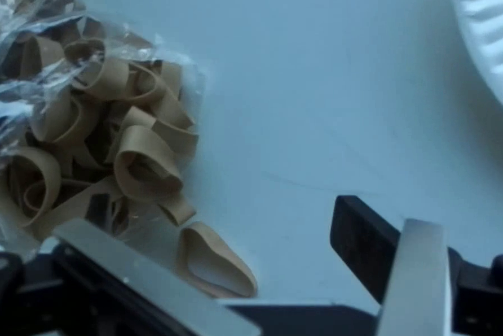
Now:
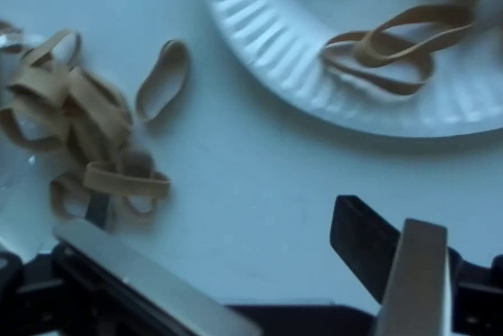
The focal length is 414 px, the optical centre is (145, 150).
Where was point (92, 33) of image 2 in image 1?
[261, 57]
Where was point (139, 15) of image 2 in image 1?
[332, 39]
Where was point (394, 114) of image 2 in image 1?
out of view
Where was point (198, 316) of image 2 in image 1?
on the gripper
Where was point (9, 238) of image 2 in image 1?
hidden
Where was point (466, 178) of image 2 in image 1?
out of view
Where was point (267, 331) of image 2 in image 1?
on the gripper
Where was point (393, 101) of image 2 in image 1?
out of view
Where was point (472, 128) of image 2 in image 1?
out of view
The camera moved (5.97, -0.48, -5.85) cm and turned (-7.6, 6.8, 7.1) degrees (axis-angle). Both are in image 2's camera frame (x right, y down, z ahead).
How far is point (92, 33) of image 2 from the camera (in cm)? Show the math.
Same point in image 1: (261, 57)
Lens distortion: small
Corrected for the turn = (261, 57) rotated by (7.6, -6.8, -7.1) degrees = (197, -11)
Disparity in x = 197 - 92 = 105 px
Pixels from centre = 197 - 145 = 52 px
Depth = (focal length * move right - pixels from centre * move ahead) / disparity = (414 * 5.97 - 52 * (-5.85)) / 105 = (2471.58 - (-304.2)) / 105 = 2775.78 / 105 = 26.4 cm
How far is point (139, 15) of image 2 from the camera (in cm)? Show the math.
Same point in image 1: (332, 39)
Lens distortion: small
Corrected for the turn = (332, 39) rotated by (7.6, -6.8, -7.1) degrees = (265, -36)
Disparity in x = 265 - 139 = 126 px
Pixels from centre = 265 - 145 = 120 px
Depth = (focal length * move right - pixels from centre * move ahead) / disparity = (414 * 5.97 - 120 * (-5.85)) / 126 = (2471.58 - (-702)) / 126 = 3173.58 / 126 = 25.2 cm
